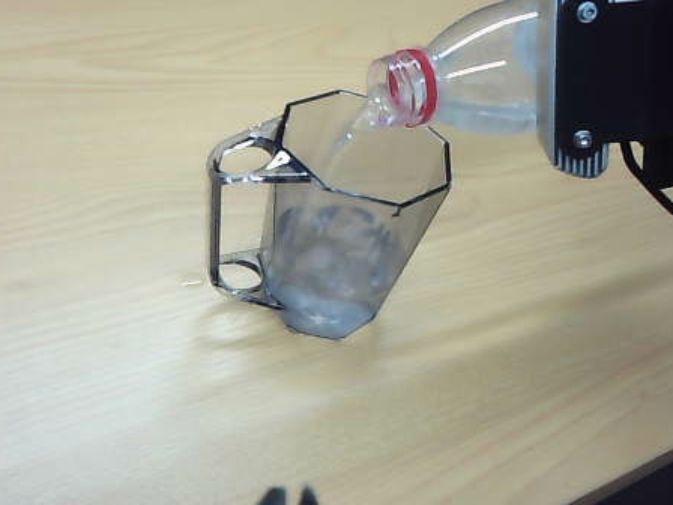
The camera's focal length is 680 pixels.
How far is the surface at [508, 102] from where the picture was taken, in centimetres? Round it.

28 centimetres

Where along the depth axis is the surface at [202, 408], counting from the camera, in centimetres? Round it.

31 centimetres

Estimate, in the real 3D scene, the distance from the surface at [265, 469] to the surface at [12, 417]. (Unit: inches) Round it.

4 inches

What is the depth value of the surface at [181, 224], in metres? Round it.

0.38 metres

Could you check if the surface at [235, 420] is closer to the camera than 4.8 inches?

nope

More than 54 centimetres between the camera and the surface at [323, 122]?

nope

